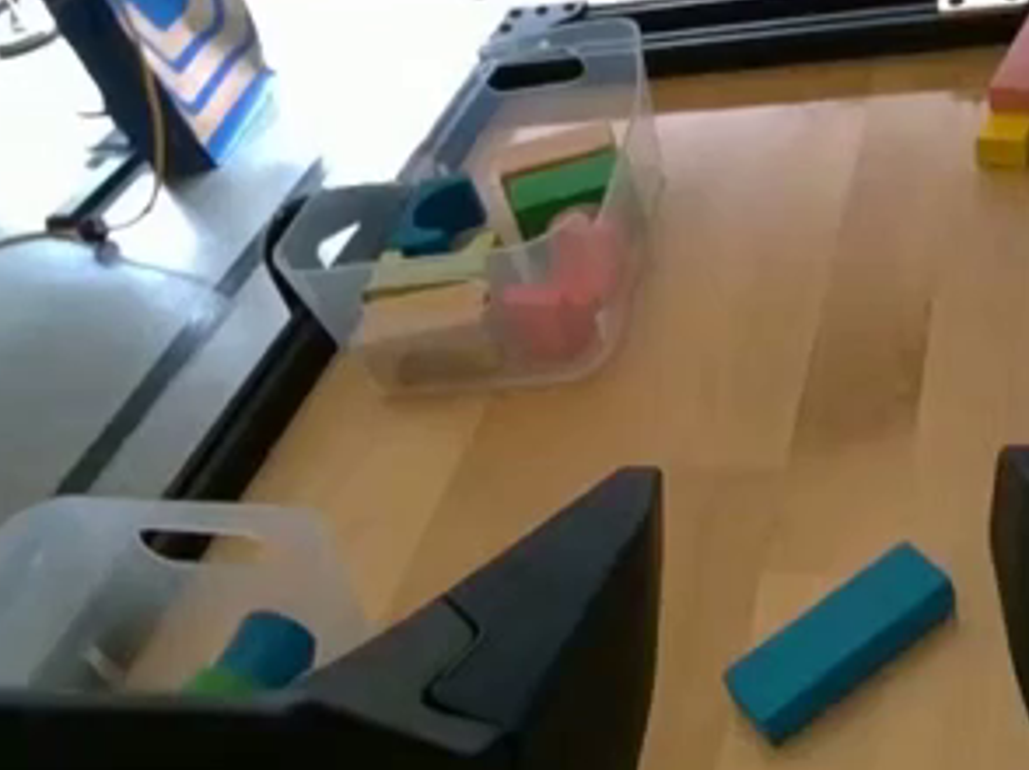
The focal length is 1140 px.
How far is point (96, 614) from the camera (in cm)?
40.9
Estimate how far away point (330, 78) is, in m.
3.033
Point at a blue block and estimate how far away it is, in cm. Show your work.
Position in the image: (838, 638)
Edge pixels: (742, 716), (941, 567)
Apparent size = √((941 − 742)² + (716 − 567)²) = 249 px
Real size ≈ 7.9 cm
Distance from the camera = focal length × real size ÷ apparent size = 1140 × 7.9 ÷ 249 = 36.2 cm
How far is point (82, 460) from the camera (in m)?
1.990
